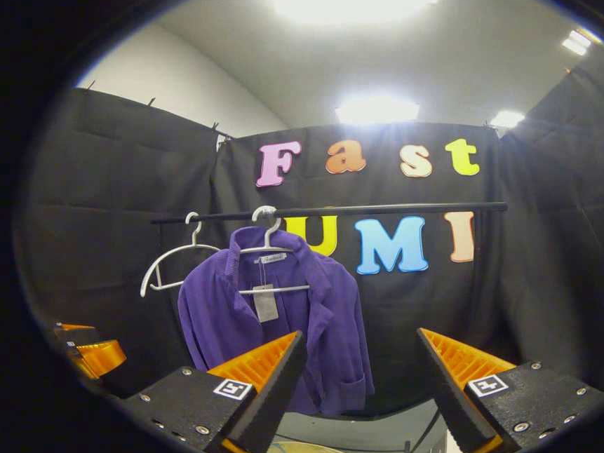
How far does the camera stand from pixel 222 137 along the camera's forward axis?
154.0 cm

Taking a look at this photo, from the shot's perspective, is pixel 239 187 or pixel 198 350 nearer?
pixel 198 350

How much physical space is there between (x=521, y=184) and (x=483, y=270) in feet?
1.75

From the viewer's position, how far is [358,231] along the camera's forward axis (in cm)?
111.9

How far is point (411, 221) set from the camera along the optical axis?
3.354 feet

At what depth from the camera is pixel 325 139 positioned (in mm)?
1259

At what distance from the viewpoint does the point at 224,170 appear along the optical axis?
4.676 ft

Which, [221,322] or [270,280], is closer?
[221,322]

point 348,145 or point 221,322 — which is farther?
point 348,145

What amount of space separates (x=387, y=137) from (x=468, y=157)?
1.628 feet

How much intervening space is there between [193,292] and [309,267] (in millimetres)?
232

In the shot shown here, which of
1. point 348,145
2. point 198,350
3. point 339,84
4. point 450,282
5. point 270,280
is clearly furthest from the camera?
point 339,84

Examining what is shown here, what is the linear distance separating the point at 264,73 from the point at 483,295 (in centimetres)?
296.7

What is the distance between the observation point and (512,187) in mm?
725

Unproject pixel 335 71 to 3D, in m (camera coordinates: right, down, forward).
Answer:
(0.225, -1.924, 1.917)

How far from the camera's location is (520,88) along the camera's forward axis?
1.22m

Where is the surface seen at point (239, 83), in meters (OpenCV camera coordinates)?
(-0.884, -1.889, 2.113)

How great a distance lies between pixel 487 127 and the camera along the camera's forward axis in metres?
0.92

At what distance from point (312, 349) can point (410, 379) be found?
0.99 meters

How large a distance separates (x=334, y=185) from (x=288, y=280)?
2.780 ft

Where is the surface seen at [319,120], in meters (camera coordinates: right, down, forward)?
(0.175, -1.795, 3.056)

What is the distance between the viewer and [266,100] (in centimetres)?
253.9

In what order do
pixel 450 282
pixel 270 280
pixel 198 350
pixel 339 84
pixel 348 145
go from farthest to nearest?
pixel 339 84 → pixel 348 145 → pixel 450 282 → pixel 270 280 → pixel 198 350
